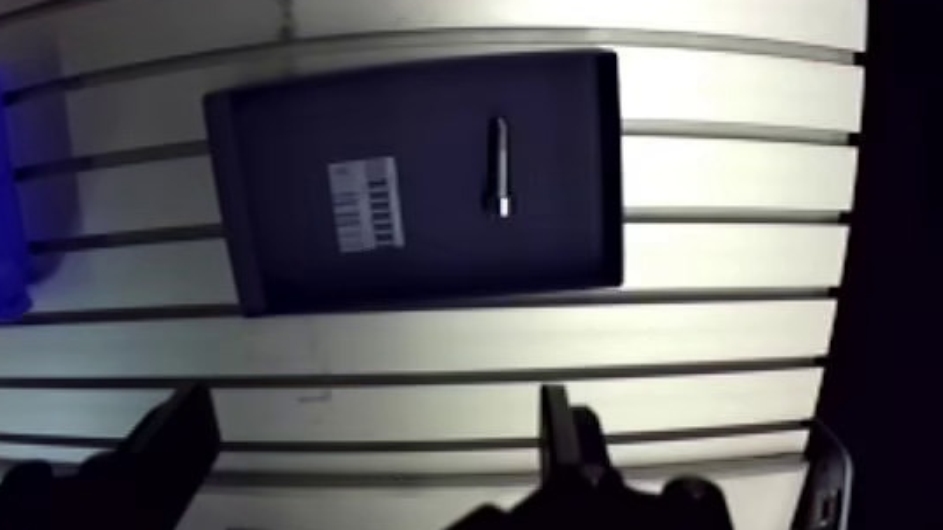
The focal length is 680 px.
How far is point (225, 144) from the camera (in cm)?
31.6
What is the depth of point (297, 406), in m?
0.414
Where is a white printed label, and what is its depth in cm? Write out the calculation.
Position in the image: (362, 179)
Edge pixels: (360, 159), (372, 250)
Span in the image = sqrt((372 - 360)^2 + (250 - 159)^2) = 92 px
Real span ≈ 5.0 cm
Distance = focal length * real span / span in the image = 680 * 5.0 / 92 = 37.0 cm
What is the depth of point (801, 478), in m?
0.441
